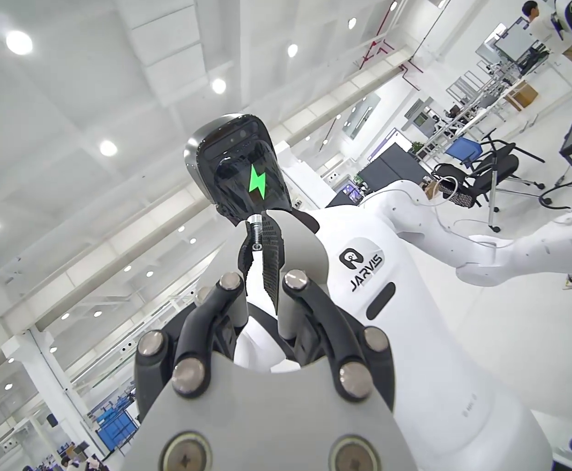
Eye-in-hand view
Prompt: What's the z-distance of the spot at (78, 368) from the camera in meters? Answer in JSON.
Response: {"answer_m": 4.19}

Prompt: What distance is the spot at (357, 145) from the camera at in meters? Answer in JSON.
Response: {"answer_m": 5.79}

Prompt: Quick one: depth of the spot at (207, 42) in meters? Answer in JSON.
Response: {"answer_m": 2.50}

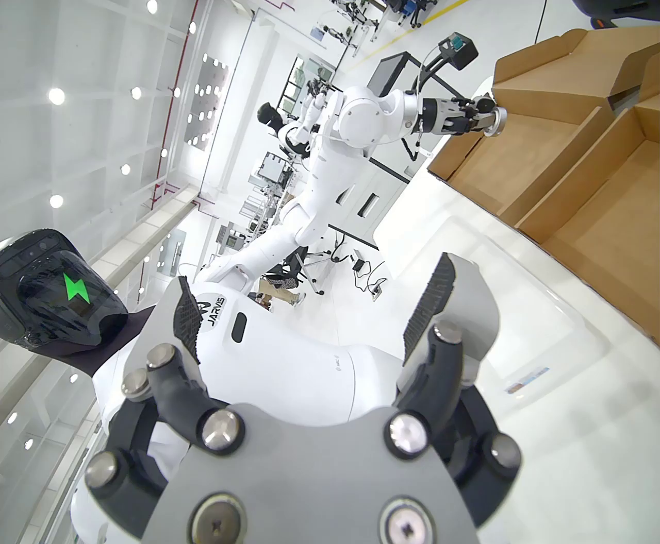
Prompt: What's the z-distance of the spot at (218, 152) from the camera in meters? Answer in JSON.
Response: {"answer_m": 5.12}

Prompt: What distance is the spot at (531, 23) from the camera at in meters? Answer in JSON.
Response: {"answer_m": 1.48}

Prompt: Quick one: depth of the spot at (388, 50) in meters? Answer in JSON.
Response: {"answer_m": 3.72}

